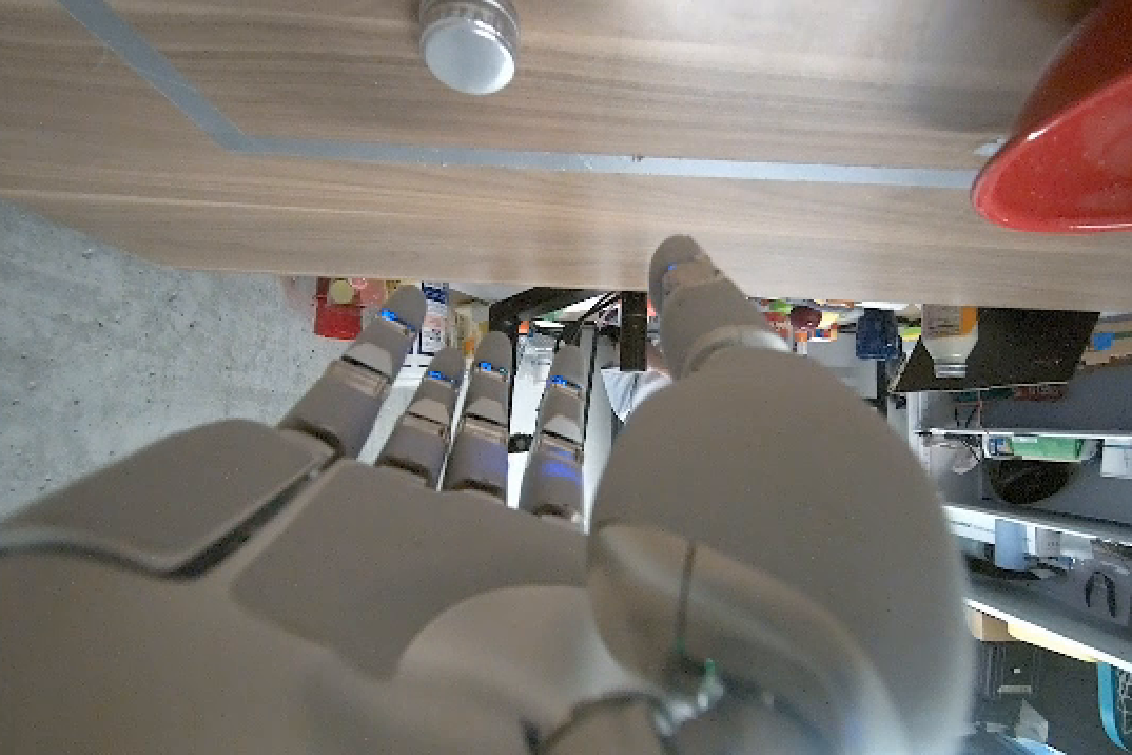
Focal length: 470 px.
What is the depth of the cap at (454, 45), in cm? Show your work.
True span ≈ 3.7 cm
Edges: (418, 45), (517, 45)
Apparent span = 517 − 418 = 99 px
Distance from the camera = focal length × true span ÷ apparent span = 470 × 3.7 ÷ 99 = 17.6 cm
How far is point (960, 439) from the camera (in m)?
2.043
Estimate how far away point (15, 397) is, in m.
0.368
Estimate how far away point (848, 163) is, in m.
0.268
